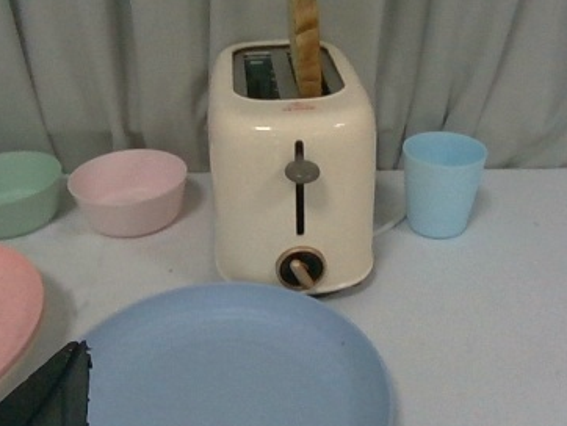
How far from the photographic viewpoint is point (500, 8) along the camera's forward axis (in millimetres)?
594

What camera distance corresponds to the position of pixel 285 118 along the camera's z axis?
44.5 cm

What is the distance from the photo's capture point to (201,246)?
0.593m

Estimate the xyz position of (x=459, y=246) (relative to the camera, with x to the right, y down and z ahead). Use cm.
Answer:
(16.5, 3.2, 59.1)

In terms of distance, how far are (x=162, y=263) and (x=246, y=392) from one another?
0.593 ft

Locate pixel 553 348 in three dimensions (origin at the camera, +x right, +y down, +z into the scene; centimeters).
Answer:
(20.3, 10.2, 47.2)

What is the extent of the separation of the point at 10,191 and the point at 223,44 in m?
0.286

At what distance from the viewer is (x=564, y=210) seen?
64.6 cm

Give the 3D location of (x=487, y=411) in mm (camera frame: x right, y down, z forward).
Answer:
(137, 133, 421)

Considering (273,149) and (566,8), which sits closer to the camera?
(273,149)

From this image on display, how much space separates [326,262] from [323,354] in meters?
0.073

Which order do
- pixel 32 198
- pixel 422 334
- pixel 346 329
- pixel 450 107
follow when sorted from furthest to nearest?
1. pixel 450 107
2. pixel 32 198
3. pixel 422 334
4. pixel 346 329

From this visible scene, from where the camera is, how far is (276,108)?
453mm

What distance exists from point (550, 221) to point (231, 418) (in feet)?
1.285

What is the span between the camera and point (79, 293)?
20.98 inches

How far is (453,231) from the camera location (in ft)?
1.966

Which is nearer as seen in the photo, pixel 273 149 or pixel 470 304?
pixel 273 149

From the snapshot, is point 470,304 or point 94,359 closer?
point 94,359

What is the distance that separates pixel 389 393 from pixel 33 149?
48.9 cm

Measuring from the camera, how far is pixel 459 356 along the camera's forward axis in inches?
18.33

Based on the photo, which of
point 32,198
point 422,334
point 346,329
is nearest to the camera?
point 346,329

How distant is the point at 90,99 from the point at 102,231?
0.493 feet

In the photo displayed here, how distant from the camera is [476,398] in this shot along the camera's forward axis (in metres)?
0.431
